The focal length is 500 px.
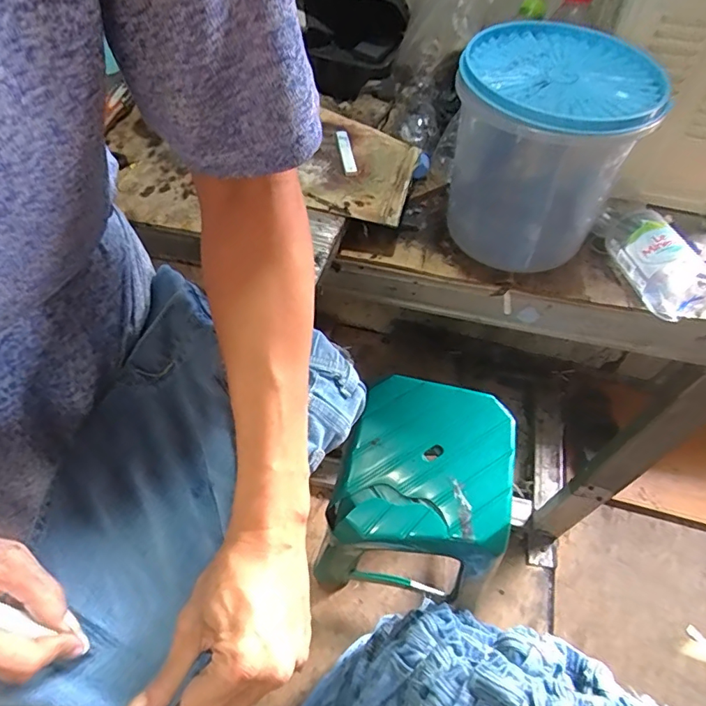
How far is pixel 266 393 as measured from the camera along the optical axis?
13.65 inches

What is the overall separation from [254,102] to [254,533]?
0.27 m

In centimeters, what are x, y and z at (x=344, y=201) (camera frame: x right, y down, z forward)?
(-1.0, -17.6, 57.7)

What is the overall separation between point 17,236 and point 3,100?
2.89 inches

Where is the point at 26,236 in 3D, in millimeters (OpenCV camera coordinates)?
(-175, -62, 265)

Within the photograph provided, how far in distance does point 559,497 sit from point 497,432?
296 millimetres

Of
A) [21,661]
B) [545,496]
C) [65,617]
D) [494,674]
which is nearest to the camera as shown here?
[21,661]

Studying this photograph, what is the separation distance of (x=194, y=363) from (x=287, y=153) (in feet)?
0.66

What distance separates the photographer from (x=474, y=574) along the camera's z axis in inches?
44.28

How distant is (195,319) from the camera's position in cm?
41.6

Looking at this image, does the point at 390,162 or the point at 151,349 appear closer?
the point at 151,349

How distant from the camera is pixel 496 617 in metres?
1.12

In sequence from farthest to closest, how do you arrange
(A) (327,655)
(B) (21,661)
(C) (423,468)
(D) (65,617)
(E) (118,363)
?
(A) (327,655)
(C) (423,468)
(E) (118,363)
(D) (65,617)
(B) (21,661)

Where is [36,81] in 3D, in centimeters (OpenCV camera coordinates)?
(-13.8, -11.8, 21.6)

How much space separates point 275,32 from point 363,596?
115.6 centimetres

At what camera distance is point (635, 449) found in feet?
2.72

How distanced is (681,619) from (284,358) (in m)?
1.29

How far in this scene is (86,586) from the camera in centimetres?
35.0

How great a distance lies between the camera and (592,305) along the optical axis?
576mm

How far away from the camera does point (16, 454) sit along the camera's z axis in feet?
1.27

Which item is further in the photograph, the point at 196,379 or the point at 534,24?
the point at 534,24

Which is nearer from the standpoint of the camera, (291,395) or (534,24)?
(291,395)

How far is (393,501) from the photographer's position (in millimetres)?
824
